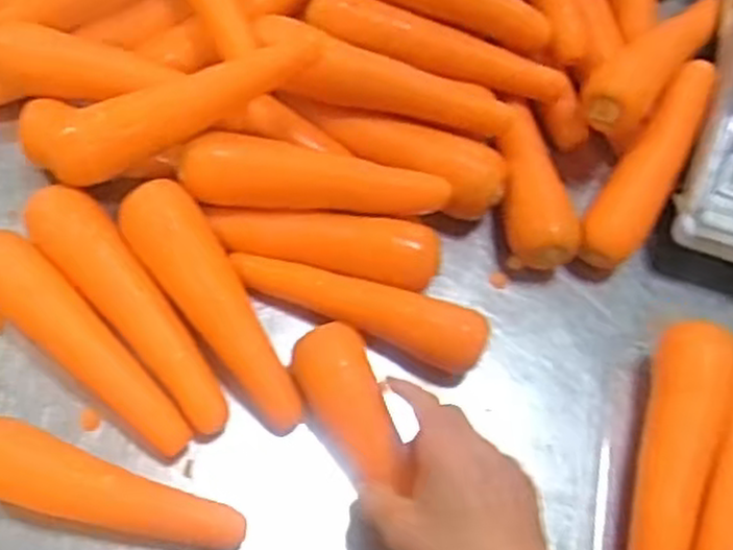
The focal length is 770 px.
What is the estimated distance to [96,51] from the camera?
0.577 m

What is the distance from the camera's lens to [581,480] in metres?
0.535

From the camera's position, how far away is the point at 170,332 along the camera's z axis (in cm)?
50.0

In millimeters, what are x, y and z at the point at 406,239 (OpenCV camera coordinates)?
(25, -23, 564)

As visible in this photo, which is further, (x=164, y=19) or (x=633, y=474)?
(x=164, y=19)

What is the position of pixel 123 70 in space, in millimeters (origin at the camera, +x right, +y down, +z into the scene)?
(-185, -152, 585)

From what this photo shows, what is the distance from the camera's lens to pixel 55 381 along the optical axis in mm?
495

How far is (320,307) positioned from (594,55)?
0.301 meters

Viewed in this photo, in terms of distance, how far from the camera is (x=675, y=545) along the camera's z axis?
1.624 ft

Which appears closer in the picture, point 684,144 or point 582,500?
point 582,500

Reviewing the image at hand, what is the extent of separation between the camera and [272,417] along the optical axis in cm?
50.4

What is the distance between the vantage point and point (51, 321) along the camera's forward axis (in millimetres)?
495

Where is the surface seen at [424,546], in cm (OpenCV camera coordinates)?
(3.1, 14.6, 40.9)

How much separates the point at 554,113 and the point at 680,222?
0.439 ft

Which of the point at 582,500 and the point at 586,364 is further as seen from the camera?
the point at 586,364

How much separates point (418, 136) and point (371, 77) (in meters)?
0.055

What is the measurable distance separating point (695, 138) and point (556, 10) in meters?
0.147

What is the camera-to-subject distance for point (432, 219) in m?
0.624

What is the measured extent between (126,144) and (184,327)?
0.129m

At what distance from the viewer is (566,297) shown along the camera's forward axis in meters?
0.610

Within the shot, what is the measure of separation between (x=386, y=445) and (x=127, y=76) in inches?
13.25
